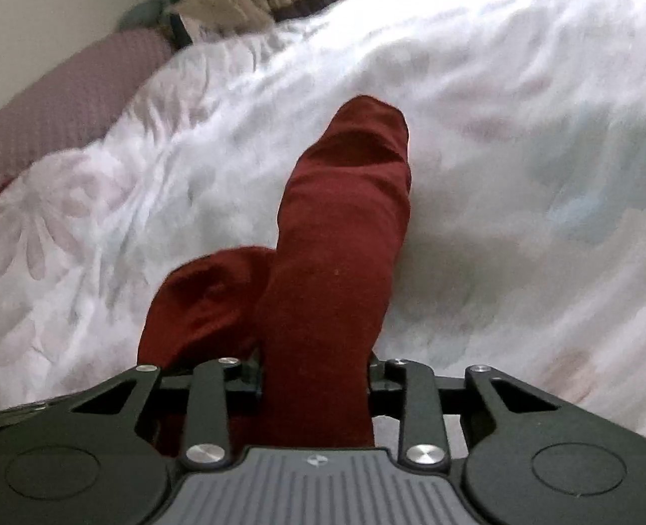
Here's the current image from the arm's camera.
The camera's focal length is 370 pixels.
1. Depth reading at the point at (414, 72) (cm)? Tell me briefly.
Looking through the camera, the point at (414, 72) is about 49.6 centimetres away.
2. Find the distance between the point at (503, 70) and the camera. Report lengths in cm. Tell me briefly.
The camera sees the point at (503, 70) at a depth of 39.4 centimetres.
3. If you measured straight from the point at (148, 164) to the point at (531, 115) with a ruler, what would you get (cm)? Tell me briefly.
The Euclidean distance from the point at (148, 164) to the point at (531, 115) measures 87.1 centimetres.
4. What's the camera's distance to the point at (148, 164) (cm)? Tell me briefly.
Measured from the camera, the point at (148, 164) is 86.6 centimetres away.
5. camera distance: the point at (406, 37) less than the point at (29, 362)?
no
6. What's the 3D distance the point at (414, 72) to the point at (503, 70) (cm)? Tell me briefly.
The 3D distance between the point at (414, 72) and the point at (503, 70) comes to 14.4 centimetres.
7. What's the distance to the point at (525, 108) from the camera position (cm)? Tell me briefly.
In camera coordinates, the point at (525, 108) has a depth of 32.1 centimetres.
8. Find the distance between the point at (406, 37) and the point at (29, 362). Report lengths in cm. Tell me briefly.
As the crow flies, the point at (406, 37) to the point at (29, 362) is 89.3 centimetres.
